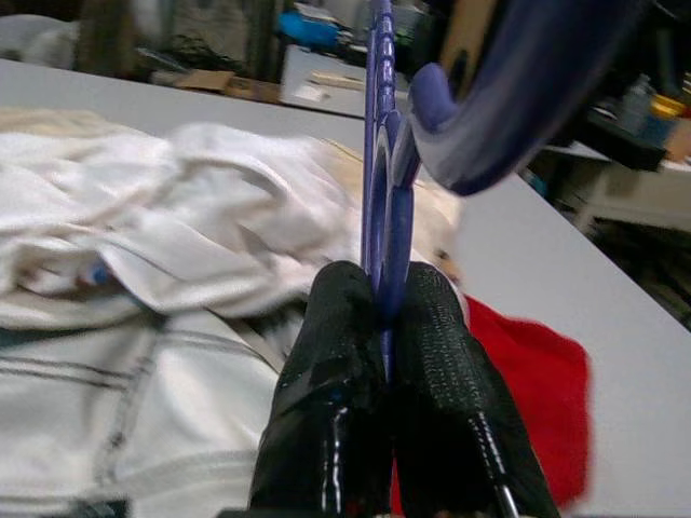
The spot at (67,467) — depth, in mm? About 176 mm
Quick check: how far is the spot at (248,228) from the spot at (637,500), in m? About 0.265 m
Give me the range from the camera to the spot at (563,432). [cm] About 24.4 cm
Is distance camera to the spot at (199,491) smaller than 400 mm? Yep
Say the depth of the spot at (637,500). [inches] About 9.5 in
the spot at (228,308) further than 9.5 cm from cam Yep
